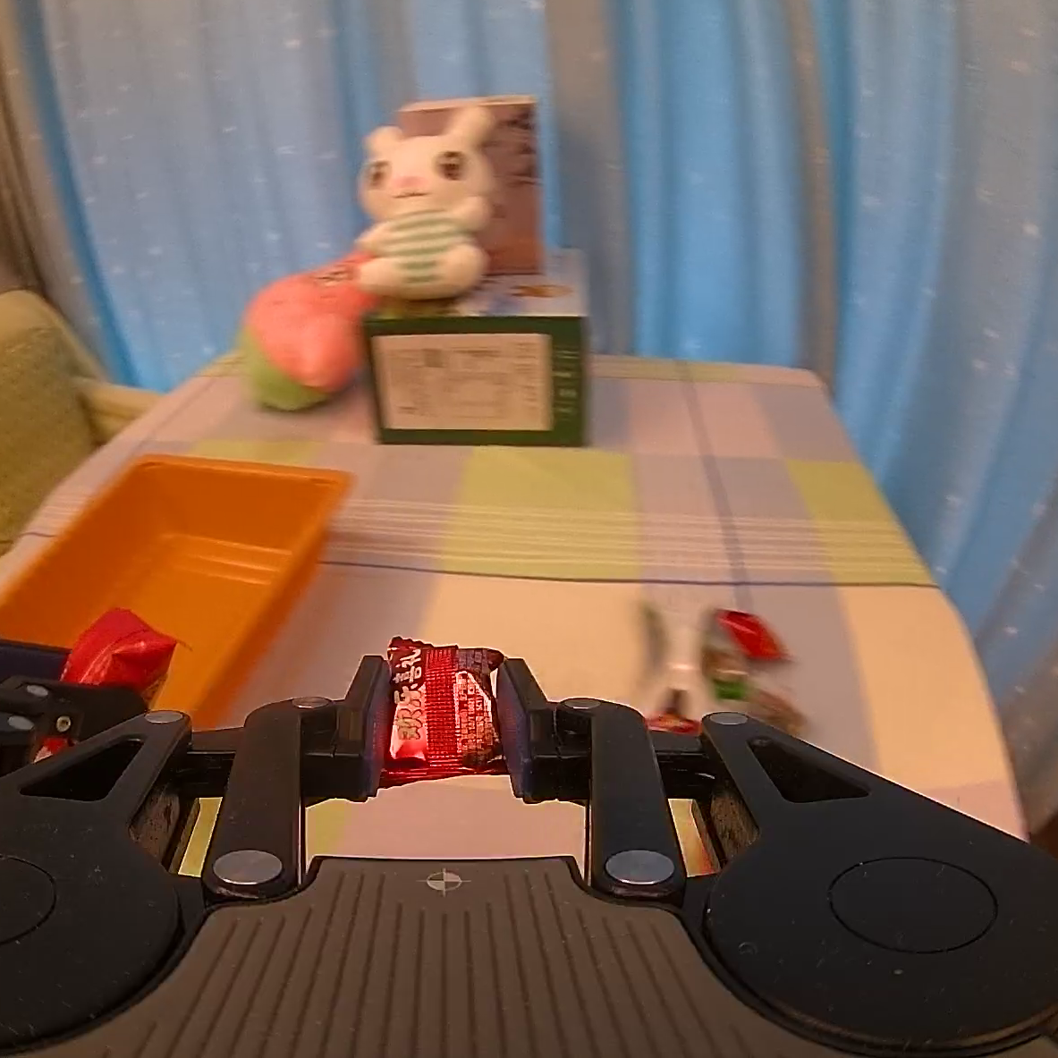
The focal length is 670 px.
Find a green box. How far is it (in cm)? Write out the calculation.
Pixel: (491, 365)
Edges: (366, 348), (588, 348)
Apparent size = 588 - 366 = 222 px
Physical size ≈ 20.0 cm
Distance = focal length * physical size / apparent size = 670 * 20.0 / 222 = 60.4 cm
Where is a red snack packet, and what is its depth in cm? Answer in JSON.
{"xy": [442, 732], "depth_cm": 12.9}
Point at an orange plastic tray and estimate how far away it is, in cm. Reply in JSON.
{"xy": [203, 546], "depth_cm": 54.6}
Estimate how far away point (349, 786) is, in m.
0.094
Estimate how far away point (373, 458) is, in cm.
63.3
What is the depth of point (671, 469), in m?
0.573
